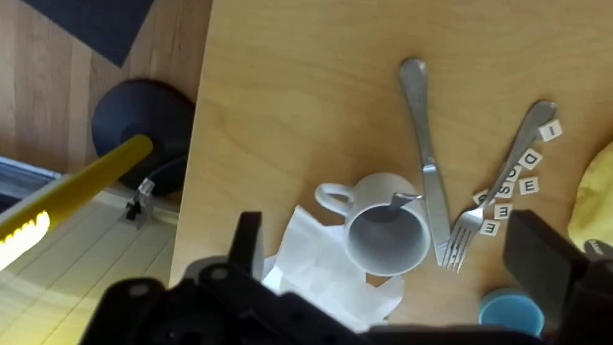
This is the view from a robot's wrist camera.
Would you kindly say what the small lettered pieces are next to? The small lettered pieces are next to the fork.
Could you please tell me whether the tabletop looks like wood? Yes, it does.
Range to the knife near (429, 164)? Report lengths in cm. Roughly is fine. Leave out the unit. 50
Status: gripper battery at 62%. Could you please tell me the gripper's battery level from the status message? The gripper's battery level is 62%.
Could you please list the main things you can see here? Mug, knife, fork, letter tiles, white paper, blue cup, yellow item, table, lamp-like yellow pole
